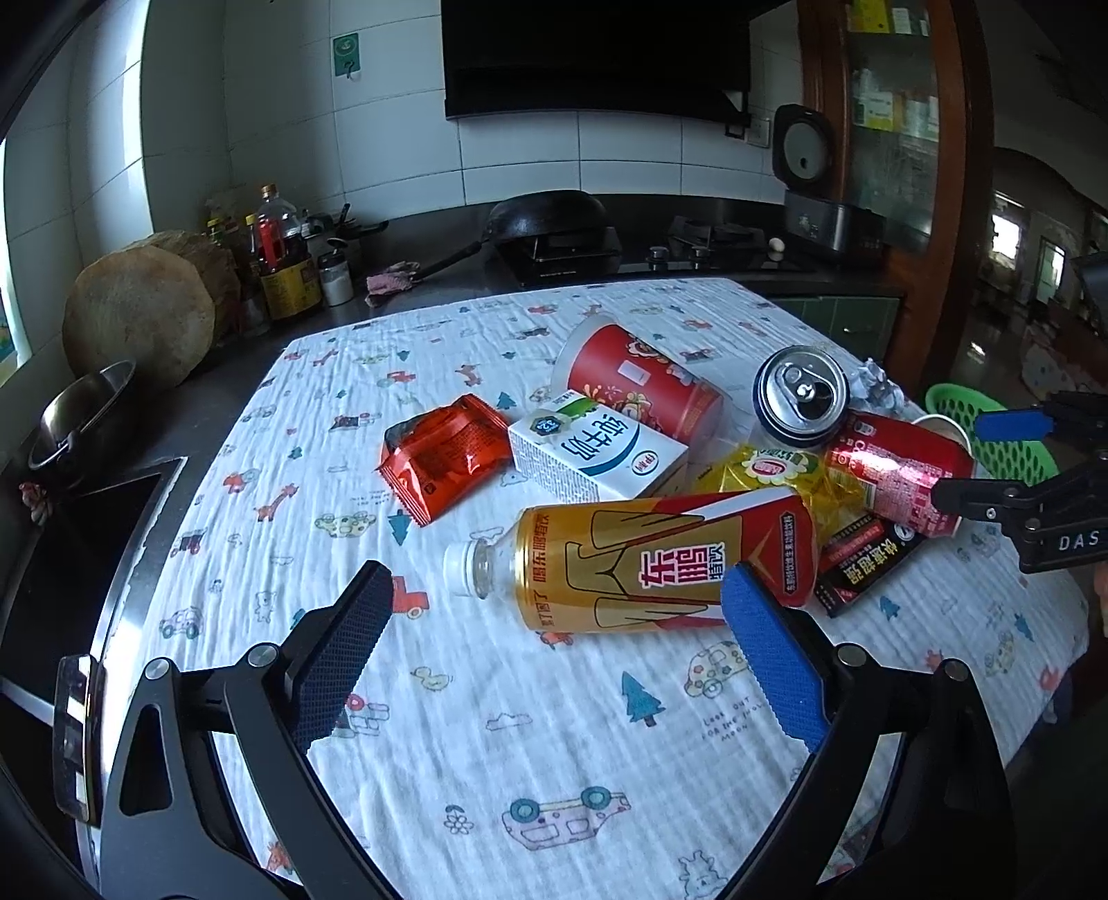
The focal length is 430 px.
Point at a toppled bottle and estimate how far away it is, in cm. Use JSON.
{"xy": [621, 563], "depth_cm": 18.0}
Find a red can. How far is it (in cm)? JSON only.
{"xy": [894, 457], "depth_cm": 20.6}
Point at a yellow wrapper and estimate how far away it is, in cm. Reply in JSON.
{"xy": [832, 504], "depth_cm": 20.1}
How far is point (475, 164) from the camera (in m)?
0.96
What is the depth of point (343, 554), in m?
0.26
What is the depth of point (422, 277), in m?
0.82
